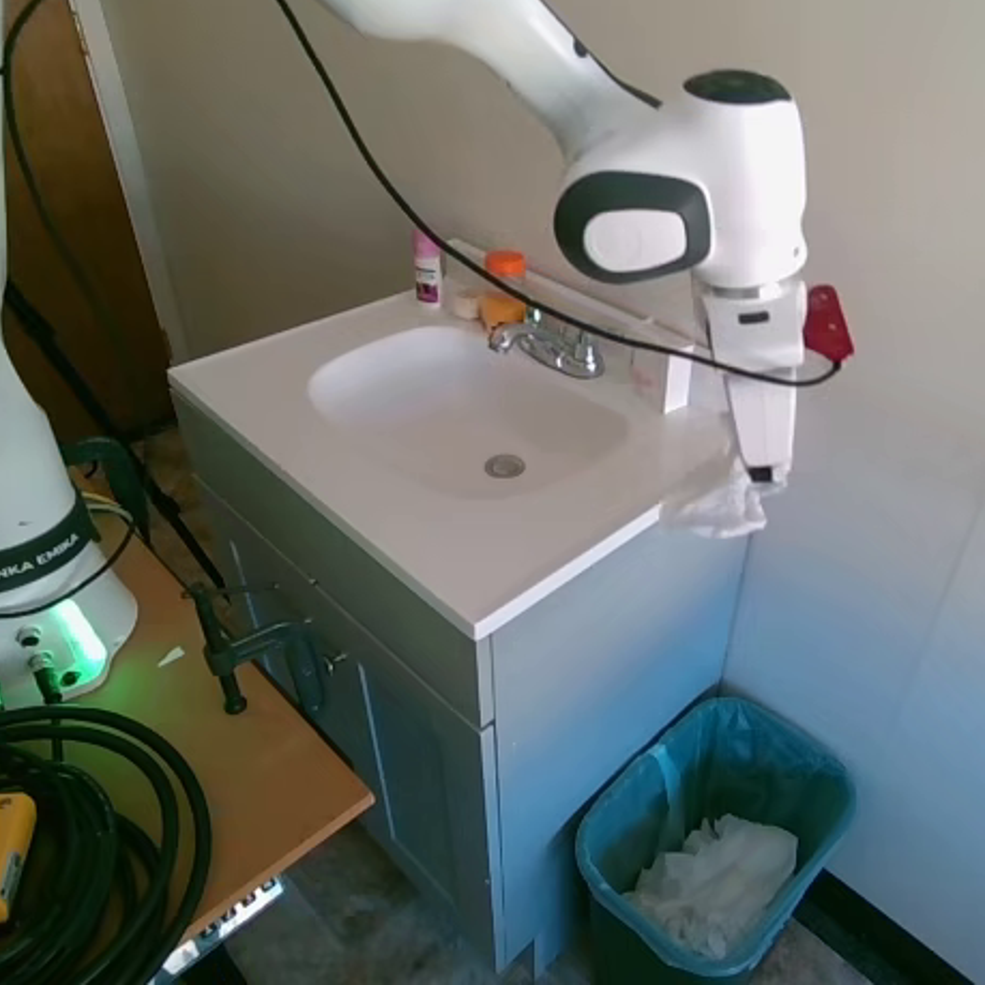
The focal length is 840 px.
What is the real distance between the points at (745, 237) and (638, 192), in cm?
8.3
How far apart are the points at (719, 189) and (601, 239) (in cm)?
8.5
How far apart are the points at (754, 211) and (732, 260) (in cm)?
4.0
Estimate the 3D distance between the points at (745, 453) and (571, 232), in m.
0.204
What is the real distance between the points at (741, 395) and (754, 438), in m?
0.036
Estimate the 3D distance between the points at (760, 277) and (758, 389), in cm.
7.9
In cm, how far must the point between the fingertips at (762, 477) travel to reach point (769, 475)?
1.3
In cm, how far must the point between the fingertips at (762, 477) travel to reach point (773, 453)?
14.6
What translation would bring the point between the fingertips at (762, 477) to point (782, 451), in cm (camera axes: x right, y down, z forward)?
-1.5, -2.0, -14.5
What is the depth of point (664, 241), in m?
0.572
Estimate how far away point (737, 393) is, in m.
0.604
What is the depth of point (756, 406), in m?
0.605
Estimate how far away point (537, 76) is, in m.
0.626
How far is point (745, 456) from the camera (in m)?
0.629
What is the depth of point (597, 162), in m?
0.572
